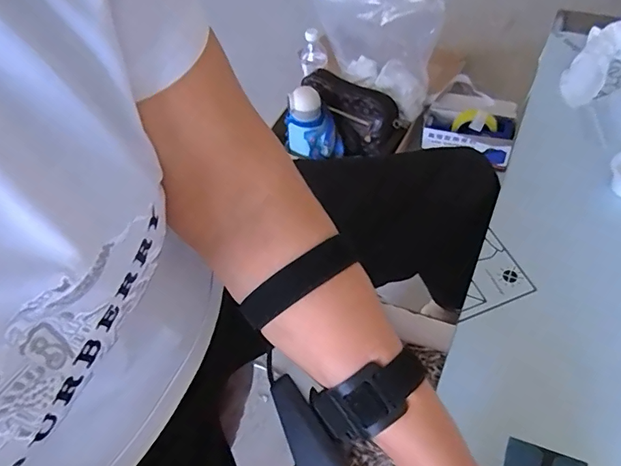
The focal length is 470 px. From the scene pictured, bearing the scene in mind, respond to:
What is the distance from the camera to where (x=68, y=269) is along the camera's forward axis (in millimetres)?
186

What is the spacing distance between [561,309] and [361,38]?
34.92 inches

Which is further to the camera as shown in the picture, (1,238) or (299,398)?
(299,398)

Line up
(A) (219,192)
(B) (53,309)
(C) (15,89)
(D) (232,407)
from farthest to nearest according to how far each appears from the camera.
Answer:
1. (D) (232,407)
2. (A) (219,192)
3. (B) (53,309)
4. (C) (15,89)

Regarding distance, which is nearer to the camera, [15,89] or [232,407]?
[15,89]

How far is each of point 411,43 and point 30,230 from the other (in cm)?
99.3

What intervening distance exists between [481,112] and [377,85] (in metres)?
0.248

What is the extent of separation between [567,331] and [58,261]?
1.404ft

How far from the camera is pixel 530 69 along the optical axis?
122.0cm

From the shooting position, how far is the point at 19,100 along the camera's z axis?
0.561ft

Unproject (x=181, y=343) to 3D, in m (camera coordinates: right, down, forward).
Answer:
(-0.084, 0.073, 0.315)

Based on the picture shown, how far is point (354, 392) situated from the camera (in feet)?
0.871

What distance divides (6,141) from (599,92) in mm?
626

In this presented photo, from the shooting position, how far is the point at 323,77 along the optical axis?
1134 mm

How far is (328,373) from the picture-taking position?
0.918ft

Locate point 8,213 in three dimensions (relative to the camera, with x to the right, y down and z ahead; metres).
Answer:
(-0.103, -0.006, 0.173)

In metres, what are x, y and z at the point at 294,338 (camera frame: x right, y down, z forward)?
(-0.009, 0.063, 0.282)

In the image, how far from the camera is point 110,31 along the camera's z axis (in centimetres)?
18.7

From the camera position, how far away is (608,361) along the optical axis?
40.2 cm

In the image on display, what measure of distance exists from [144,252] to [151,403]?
12.4 cm

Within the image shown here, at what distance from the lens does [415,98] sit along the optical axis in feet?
3.661

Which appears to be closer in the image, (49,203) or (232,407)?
(49,203)

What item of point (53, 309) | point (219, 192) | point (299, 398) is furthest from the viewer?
point (299, 398)
